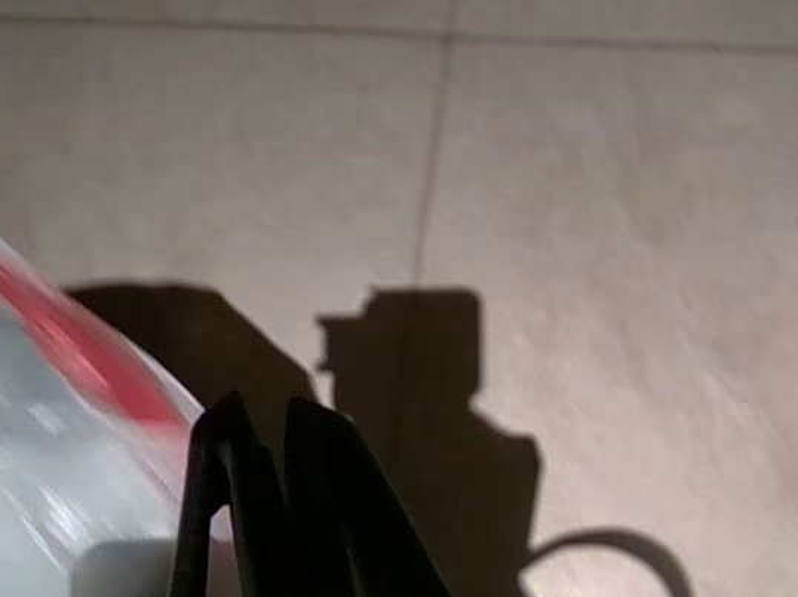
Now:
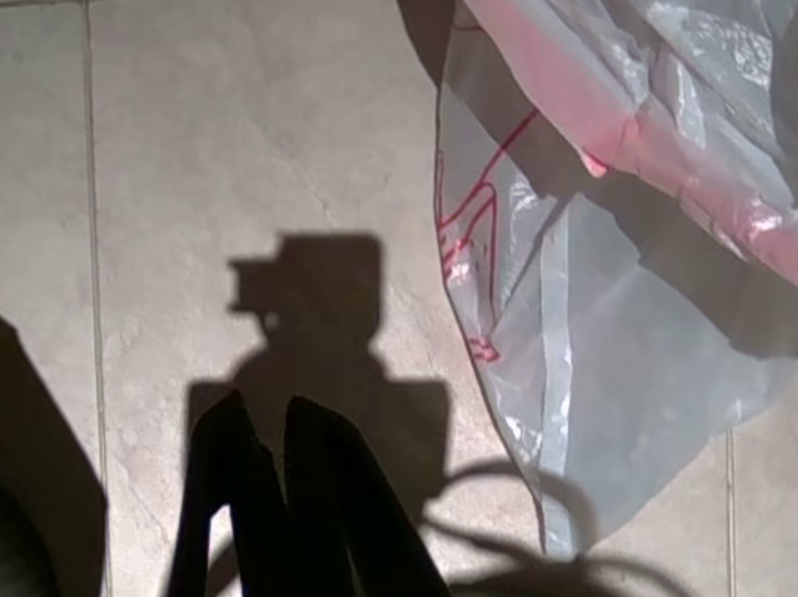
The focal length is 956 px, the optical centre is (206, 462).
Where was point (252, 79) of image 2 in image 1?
[625, 152]
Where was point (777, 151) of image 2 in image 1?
out of view
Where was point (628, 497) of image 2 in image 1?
out of view
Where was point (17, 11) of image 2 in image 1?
[370, 41]
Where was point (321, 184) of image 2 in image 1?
[686, 280]
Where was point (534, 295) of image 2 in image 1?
out of view
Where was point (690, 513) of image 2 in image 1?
out of view
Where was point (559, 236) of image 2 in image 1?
out of view
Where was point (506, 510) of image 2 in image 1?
out of view
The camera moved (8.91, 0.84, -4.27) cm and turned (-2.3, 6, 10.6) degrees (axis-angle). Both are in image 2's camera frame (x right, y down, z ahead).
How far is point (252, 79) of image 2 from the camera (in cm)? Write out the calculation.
In image 1: (625, 152)
Lens distortion: small
Without the rotation = (625, 152) rotated by (2.3, -6, -10.6) degrees = (451, 60)
Shift in x = 451 - 252 = 199 px
Pixels from centre = 451 - 206 = 245 px
Depth = (focal length * move right - pixels from centre * move ahead) / shift = (956 * 8.91 - 245 * (-4.27)) / 199 = (8517.96 - (-1046.15)) / 199 = 9564.11 / 199 = 48.1 cm
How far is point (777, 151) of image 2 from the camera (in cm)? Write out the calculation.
In image 1: out of view, so can't triangulate
Estimated depth: about 28.6 cm
